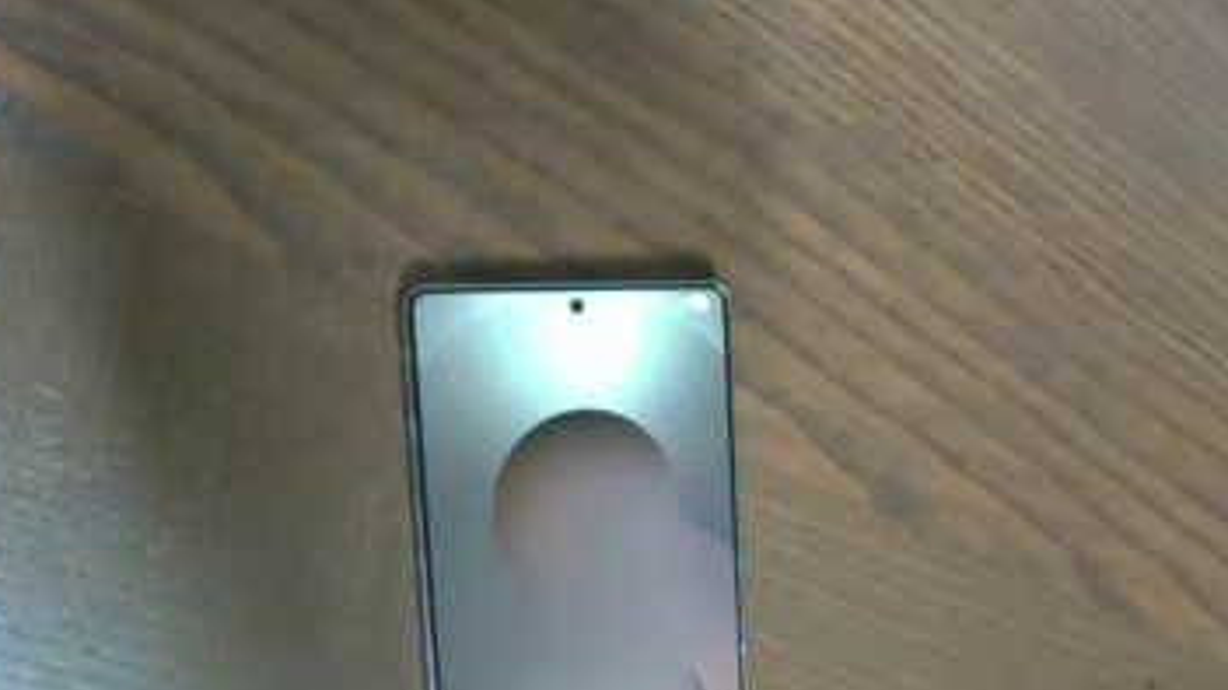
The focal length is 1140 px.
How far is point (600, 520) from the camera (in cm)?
26.1
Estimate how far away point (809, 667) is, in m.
0.302
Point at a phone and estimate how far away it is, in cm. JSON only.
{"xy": [565, 373], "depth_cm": 25.4}
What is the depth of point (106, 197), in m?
0.219
